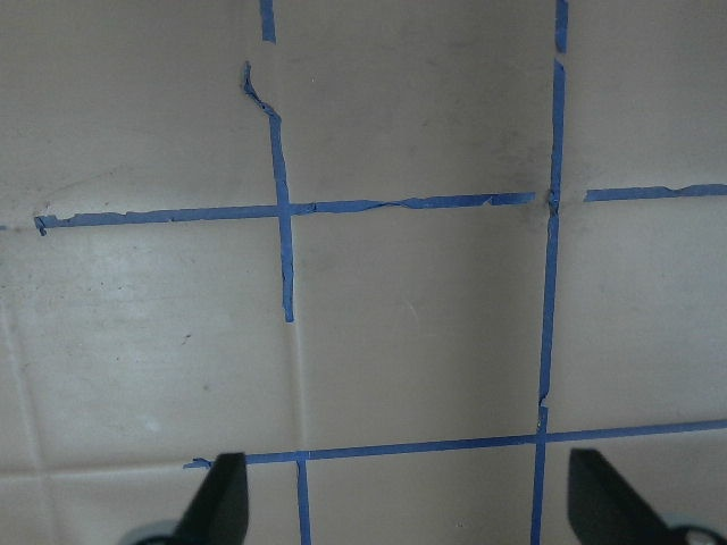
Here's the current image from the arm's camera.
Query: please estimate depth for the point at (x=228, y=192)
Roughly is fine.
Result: 17 inches
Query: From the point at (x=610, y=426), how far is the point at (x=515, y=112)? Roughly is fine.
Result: 13 inches
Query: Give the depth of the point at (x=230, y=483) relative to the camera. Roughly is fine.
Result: 5 inches
